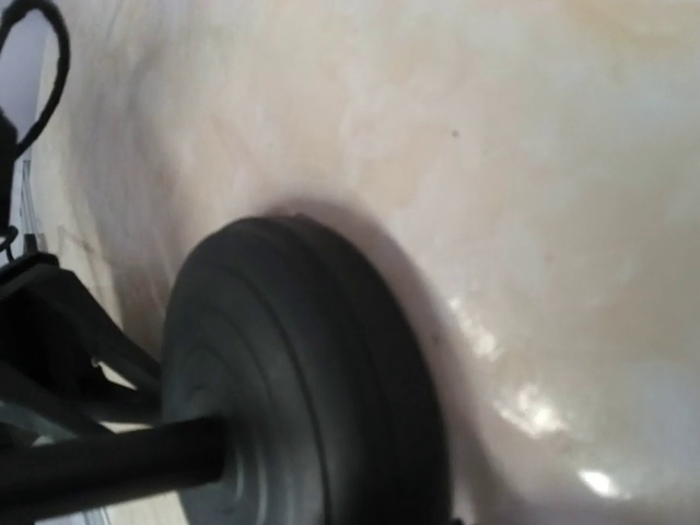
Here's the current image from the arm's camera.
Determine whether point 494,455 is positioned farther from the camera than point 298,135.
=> No
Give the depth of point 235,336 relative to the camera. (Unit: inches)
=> 4.6 in
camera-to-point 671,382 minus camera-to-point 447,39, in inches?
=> -1.1 in
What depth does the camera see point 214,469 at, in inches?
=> 4.8 in
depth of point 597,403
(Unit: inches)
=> 3.0 in
